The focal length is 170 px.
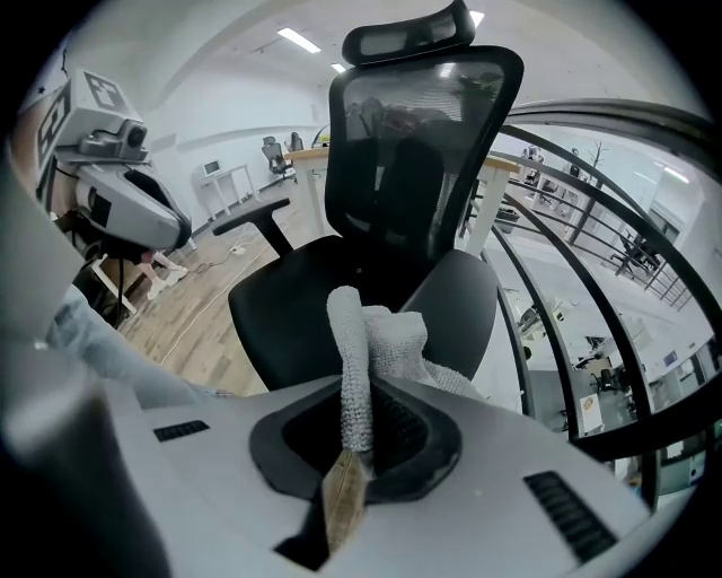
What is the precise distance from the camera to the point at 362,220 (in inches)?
19.04

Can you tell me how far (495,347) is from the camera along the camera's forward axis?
634 mm

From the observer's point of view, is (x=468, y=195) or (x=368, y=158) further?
(x=368, y=158)

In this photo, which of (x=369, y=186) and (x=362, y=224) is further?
(x=362, y=224)

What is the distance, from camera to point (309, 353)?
0.324 metres

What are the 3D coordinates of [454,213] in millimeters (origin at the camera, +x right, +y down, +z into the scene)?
(185, -157, 304)

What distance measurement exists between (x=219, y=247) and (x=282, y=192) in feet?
6.728

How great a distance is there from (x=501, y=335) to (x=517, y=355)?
0.714 feet

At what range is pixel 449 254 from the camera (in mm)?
216

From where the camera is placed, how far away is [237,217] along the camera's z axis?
384mm

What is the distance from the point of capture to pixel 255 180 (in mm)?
3030

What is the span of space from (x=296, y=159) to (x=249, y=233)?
1.696 meters

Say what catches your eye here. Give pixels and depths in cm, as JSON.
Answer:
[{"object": "office-chair armrest", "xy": [456, 295], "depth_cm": 16.4}]

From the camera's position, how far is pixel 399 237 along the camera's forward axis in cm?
42.8

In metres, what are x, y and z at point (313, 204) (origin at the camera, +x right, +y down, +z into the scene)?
(-0.213, -0.367, 0.661)

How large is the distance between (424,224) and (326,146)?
1.625 ft

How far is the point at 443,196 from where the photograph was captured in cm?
30.6

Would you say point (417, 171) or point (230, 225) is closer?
point (417, 171)
